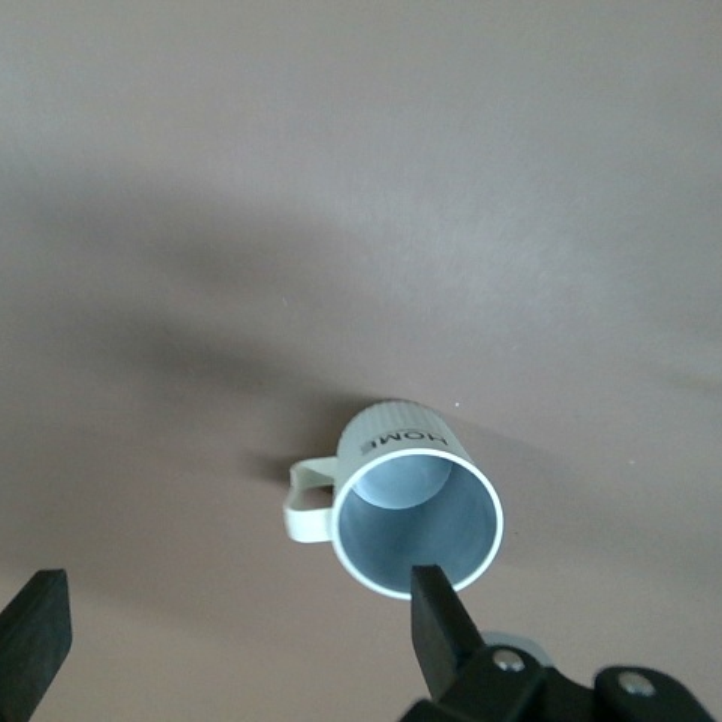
(1) The cup, relative to the gripper: left side or right side?
(A) left
(B) right
Solution: (B)
(2) Where along the depth axis is the cup, counting from the camera?
(A) 18.3cm
(B) 37.6cm
Solution: (B)
